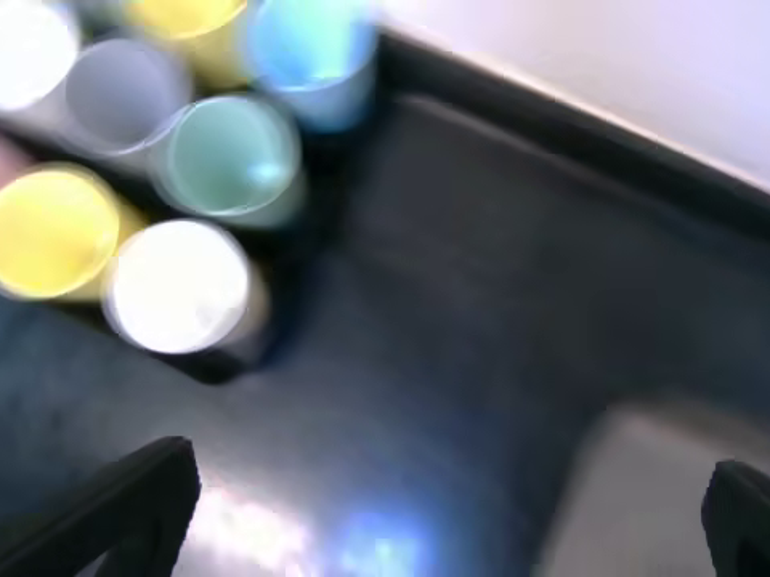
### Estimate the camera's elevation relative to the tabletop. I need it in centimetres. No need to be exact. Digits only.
39

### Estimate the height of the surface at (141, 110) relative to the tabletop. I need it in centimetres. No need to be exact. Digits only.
6

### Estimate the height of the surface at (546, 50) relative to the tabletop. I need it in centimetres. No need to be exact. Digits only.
9

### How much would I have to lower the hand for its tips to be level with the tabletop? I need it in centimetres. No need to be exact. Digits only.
29

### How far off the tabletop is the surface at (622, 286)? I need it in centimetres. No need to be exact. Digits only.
0

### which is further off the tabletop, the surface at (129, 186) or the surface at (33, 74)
surface at (33, 74)

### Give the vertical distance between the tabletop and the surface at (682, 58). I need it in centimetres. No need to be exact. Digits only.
12

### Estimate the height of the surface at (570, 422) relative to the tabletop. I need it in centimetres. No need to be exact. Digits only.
0

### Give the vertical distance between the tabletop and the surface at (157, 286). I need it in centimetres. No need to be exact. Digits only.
8

